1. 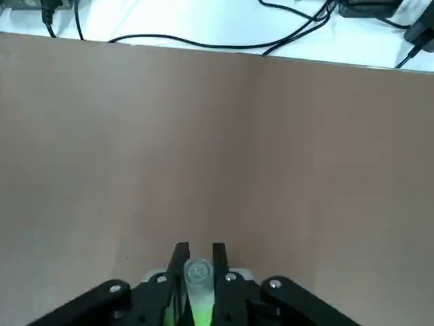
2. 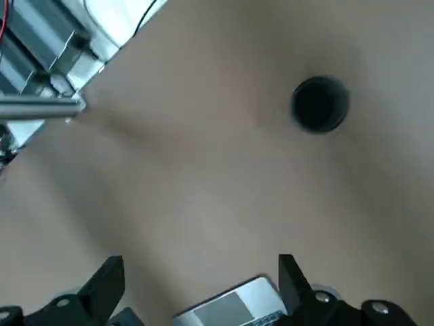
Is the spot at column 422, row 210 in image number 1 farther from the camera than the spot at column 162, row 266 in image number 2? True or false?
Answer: false
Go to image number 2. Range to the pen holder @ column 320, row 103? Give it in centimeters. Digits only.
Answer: 48.4
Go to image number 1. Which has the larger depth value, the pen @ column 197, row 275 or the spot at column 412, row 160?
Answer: spot at column 412, row 160
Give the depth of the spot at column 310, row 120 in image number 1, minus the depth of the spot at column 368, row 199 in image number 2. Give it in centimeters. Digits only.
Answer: -16.4
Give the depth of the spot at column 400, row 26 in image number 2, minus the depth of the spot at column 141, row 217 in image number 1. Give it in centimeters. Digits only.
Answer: 12.5
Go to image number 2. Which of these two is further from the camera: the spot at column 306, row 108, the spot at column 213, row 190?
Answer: spot at column 213, row 190
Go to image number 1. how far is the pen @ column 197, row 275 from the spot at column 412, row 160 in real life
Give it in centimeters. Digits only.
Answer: 33.0
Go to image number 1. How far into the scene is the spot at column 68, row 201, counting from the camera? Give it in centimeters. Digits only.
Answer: 33.0
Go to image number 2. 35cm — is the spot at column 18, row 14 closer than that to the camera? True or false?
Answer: false
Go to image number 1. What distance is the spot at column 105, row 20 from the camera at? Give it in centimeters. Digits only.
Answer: 44.0
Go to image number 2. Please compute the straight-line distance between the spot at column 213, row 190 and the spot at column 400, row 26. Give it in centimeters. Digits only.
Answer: 46.5
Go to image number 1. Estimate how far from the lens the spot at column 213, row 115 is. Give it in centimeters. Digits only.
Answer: 36.4
